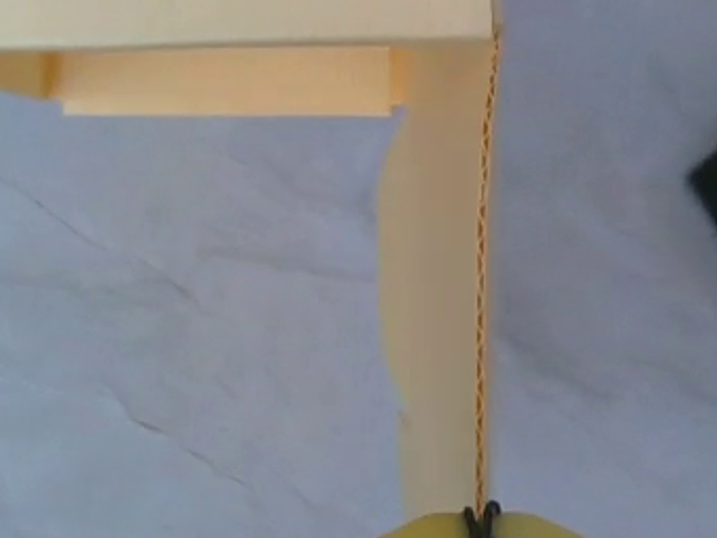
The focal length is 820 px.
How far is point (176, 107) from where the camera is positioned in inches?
9.62

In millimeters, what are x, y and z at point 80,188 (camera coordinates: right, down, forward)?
(-107, -31, 334)

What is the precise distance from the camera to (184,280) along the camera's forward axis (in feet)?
1.120

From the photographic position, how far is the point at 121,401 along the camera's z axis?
335 mm

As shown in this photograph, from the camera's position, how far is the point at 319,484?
1.154 ft

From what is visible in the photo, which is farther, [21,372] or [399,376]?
[399,376]

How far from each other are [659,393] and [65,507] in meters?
0.266

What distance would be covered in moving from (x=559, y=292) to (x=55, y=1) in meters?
0.322

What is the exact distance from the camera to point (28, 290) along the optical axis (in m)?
0.329

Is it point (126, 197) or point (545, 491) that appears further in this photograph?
point (545, 491)

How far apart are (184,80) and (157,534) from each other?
188 millimetres

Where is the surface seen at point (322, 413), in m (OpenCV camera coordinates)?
(-0.014, 0.061, 0.352)

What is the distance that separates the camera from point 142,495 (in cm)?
33.6

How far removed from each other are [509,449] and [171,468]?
146mm

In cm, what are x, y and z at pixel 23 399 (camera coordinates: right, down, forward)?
(-12.5, 4.9, 32.8)

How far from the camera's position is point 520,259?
0.373 meters

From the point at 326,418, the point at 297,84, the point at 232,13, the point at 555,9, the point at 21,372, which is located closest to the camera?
the point at 232,13

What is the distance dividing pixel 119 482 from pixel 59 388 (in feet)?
0.142

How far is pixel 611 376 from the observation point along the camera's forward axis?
0.382 m

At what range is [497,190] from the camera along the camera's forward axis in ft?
1.222

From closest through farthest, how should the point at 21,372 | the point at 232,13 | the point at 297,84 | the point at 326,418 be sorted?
the point at 232,13
the point at 297,84
the point at 21,372
the point at 326,418

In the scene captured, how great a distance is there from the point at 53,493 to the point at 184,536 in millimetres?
52

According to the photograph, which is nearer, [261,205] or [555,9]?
[261,205]
